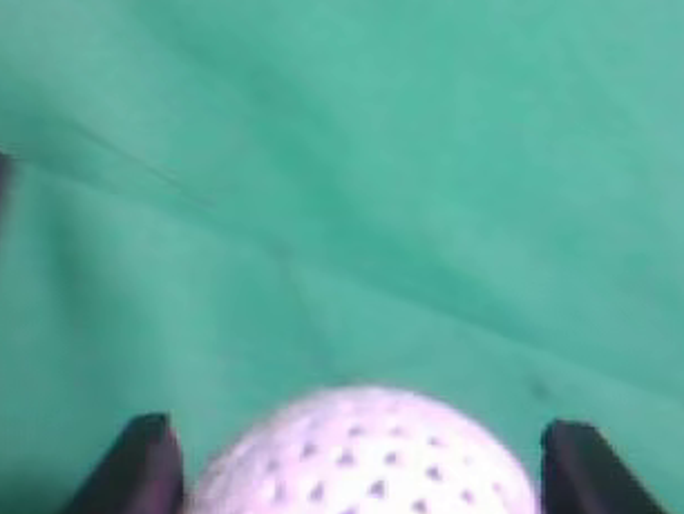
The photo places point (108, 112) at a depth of 0.234 meters.
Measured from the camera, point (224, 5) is 0.230 meters away.
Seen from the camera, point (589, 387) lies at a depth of 0.225 meters.
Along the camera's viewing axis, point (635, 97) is 0.226 meters out.
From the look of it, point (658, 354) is 0.226 meters from the camera.
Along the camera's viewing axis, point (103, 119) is 0.235 meters out.
